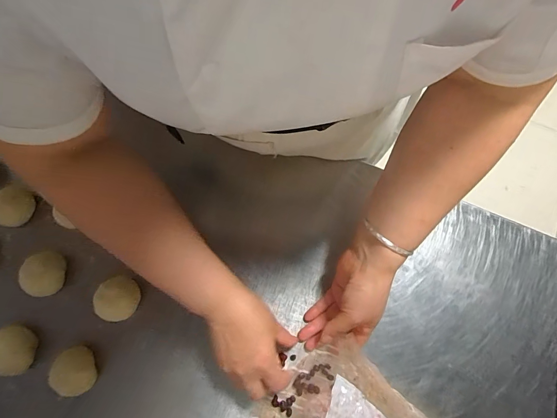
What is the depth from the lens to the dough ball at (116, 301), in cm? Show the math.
Opposite edges: (92, 298), (141, 298)
Actual span across the line of sight ≈ 6.3 cm
Span in the image = 141 - 92 = 49 px
Focal length ≈ 340 px
Depth = focal length * actual span / span in the image = 340 * 6.3 / 49 = 43.7 cm
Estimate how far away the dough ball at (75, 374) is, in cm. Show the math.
Opposite edges: (73, 346), (73, 397)
Actual span across the line of sight ≈ 6.3 cm
Span in the image = 397 - 346 = 51 px
Depth = focal length * actual span / span in the image = 340 * 6.3 / 51 = 42.0 cm
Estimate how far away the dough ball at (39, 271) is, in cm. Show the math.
Opposite edges: (18, 274), (66, 274)
Actual span across the line of sight ≈ 6.5 cm
Span in the image = 66 - 18 = 48 px
Depth = focal length * actual span / span in the image = 340 * 6.5 / 48 = 46.0 cm
